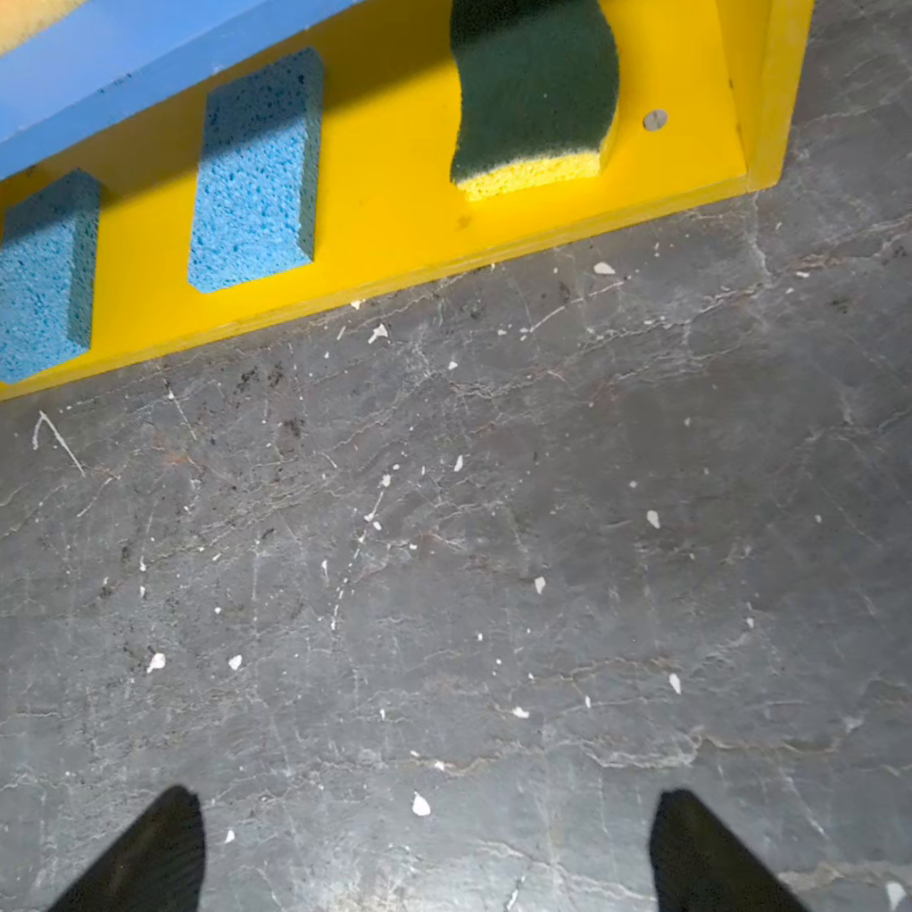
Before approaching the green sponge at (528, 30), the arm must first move 48 mm right and 131 mm up.
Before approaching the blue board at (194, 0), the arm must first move 67 mm left and 125 mm up.
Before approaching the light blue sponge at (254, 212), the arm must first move 88 mm left and 59 mm up.
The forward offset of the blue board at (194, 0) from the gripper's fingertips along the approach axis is 159 mm.
